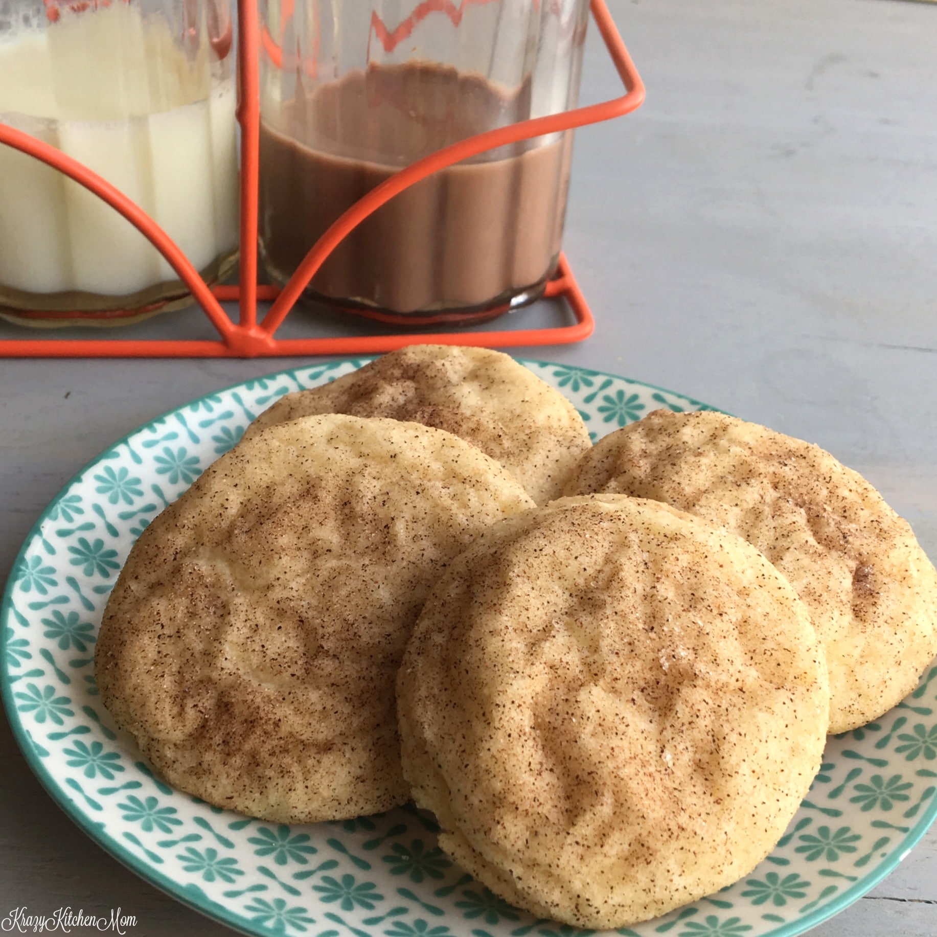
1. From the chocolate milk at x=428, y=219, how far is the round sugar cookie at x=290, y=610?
~13.3 cm.
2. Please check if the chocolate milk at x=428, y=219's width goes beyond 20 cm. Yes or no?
No.
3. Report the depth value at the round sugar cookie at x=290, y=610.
~29.7 cm.
